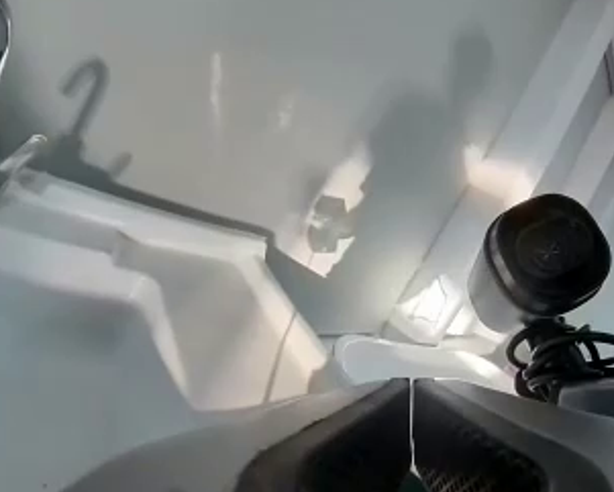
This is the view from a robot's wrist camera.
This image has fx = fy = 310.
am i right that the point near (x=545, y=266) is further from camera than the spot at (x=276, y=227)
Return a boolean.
False
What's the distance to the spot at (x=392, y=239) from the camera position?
Roughly 41.7 inches from the viewpoint.
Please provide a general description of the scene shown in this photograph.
The photograph shows a pale, smooth interior that resembles a bathroom, with a moulded white fixture on the left and shadows cast across a light wall. A rounded device with a dark end stands on the right, with a looped dark cord beside it. The dark jaws of a gripper are visible at the bottom edge.
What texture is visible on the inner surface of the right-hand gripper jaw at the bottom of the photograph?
A mesh-like, textured pattern.
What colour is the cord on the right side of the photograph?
The cord is black.
